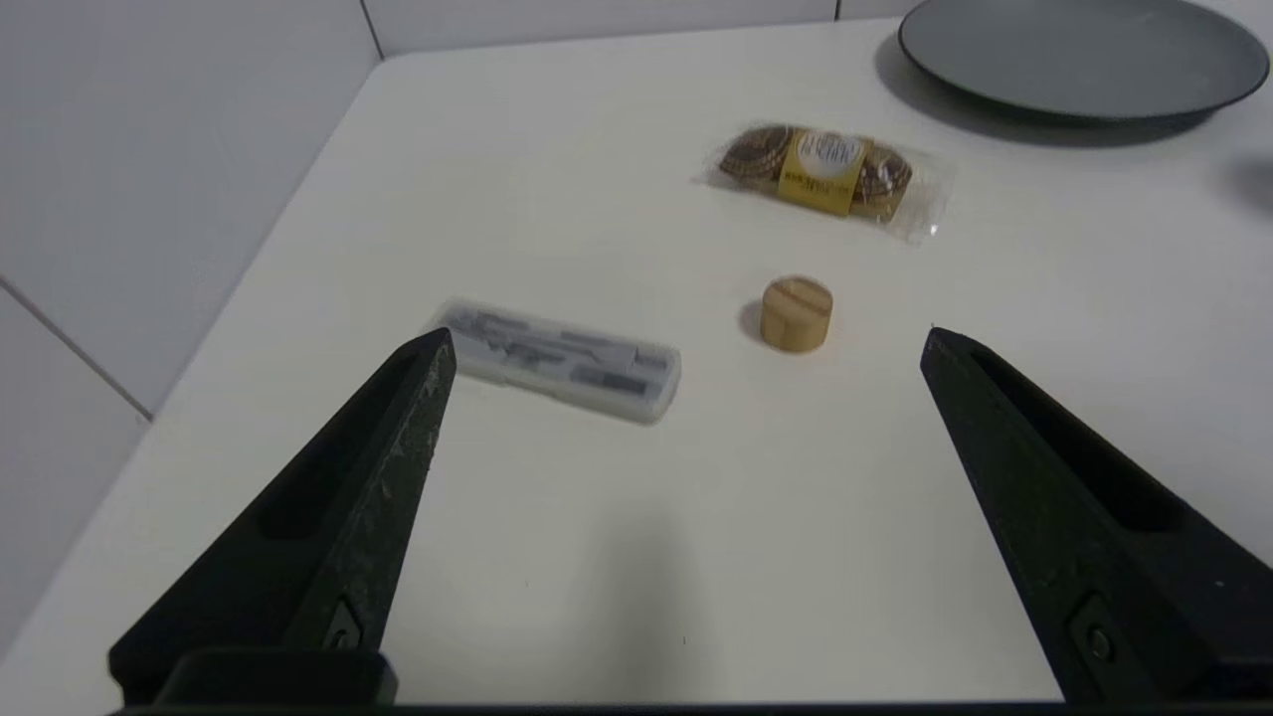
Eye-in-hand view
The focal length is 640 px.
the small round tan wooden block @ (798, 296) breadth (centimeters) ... 3
